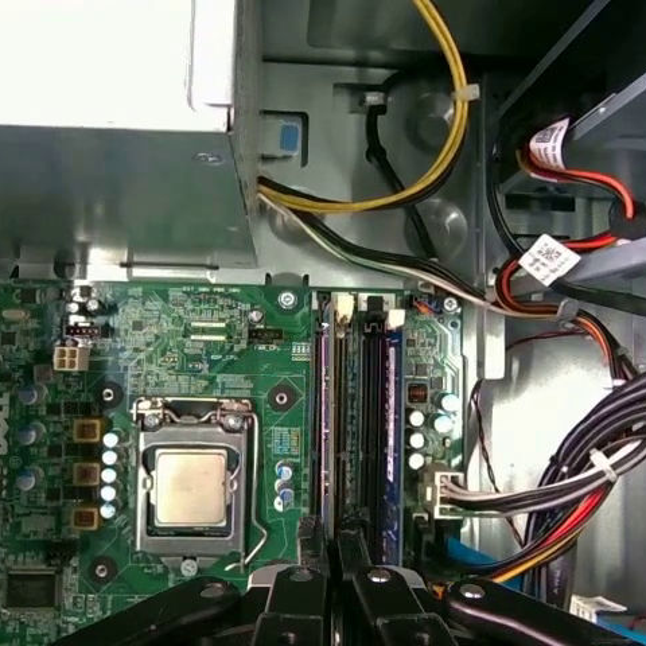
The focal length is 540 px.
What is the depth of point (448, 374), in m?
0.24
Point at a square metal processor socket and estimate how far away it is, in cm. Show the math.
Pixel: (189, 474)
Edges: (190, 448), (190, 526)
Apparent size = 526 - 448 = 78 px
Actual size ~ 3.3 cm
Distance from the camera = focal length * actual size / apparent size = 540 * 3.3 / 78 = 22.8 cm
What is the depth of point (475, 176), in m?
0.26
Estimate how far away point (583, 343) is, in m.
0.26
